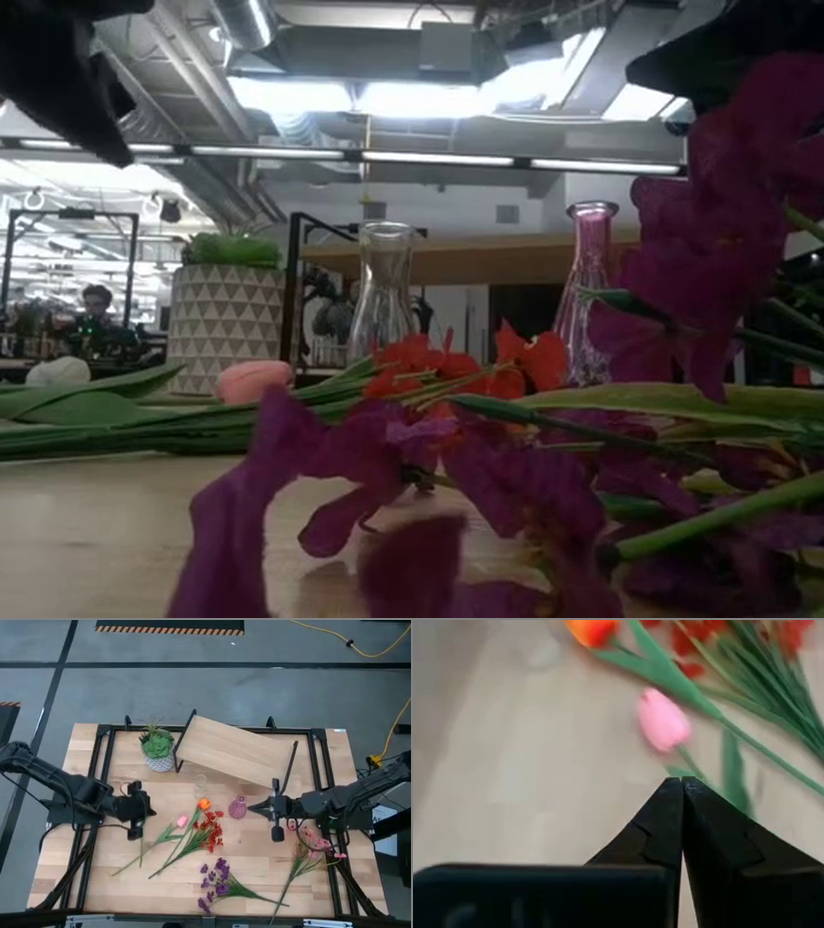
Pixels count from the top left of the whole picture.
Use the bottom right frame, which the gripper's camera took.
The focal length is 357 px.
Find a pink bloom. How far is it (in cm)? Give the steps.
Location: (662, 719)
Endpoints: (641, 696), (680, 744)
Apparent span = √((680 − 641)² + (744 − 696)²) = 62 px
Real span ≈ 4.3 cm
Distance = focal length × real span / apparent span = 357 × 4.3 / 62 = 24.8 cm
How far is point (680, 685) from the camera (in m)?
0.278
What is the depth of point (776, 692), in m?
0.269
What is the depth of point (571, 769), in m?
0.262
